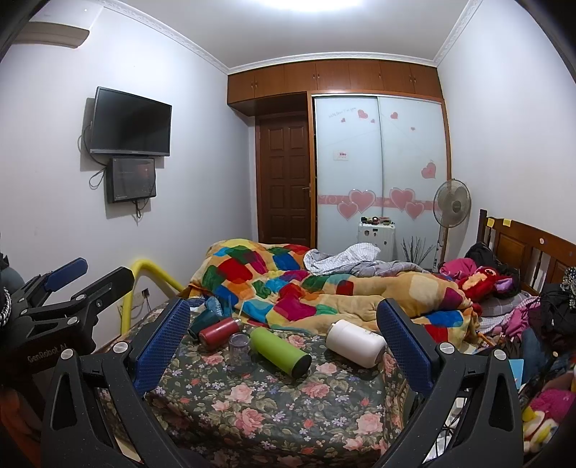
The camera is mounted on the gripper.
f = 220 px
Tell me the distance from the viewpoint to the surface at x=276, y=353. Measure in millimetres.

455 millimetres.

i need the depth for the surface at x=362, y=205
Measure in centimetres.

220.9 centimetres.

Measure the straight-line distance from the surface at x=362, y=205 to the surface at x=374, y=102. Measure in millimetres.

1151 millimetres.

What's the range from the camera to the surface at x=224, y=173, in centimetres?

246.7 centimetres.

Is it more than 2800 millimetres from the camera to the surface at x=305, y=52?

Nope.

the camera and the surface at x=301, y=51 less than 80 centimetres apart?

Nope.

